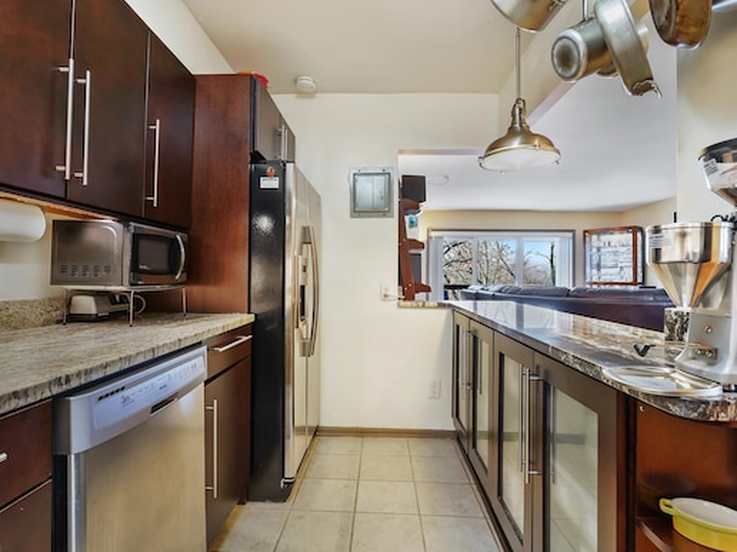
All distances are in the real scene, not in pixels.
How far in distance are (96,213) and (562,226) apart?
8143mm

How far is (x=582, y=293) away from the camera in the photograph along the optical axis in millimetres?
3520

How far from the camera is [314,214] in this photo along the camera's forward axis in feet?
8.69

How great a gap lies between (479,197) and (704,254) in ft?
20.0

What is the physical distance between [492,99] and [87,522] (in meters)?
3.22

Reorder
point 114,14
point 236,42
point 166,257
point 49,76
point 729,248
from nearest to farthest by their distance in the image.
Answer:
1. point 729,248
2. point 49,76
3. point 114,14
4. point 166,257
5. point 236,42

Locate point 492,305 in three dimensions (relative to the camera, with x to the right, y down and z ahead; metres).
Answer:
(0.81, 0.20, 2.77)

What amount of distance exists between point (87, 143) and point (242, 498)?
5.68ft

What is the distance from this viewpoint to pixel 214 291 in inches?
82.2

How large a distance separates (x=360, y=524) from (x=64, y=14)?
2.23 meters

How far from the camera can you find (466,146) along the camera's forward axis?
3075 mm

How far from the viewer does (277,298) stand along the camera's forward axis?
2084mm

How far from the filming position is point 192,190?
2078 millimetres

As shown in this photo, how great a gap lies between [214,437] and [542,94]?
240cm

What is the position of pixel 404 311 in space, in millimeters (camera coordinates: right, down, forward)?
(262, 260, 3039)

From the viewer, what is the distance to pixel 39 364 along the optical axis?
0.91m

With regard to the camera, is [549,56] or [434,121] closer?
[549,56]

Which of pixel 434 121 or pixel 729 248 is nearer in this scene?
pixel 729 248

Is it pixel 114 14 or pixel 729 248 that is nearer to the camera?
pixel 729 248

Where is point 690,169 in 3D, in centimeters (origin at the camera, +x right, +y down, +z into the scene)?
(103, -34, 135)

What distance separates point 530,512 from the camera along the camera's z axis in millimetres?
1374

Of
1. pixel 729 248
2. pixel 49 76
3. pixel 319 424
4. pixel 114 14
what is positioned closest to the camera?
pixel 729 248

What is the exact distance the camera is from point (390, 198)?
300cm
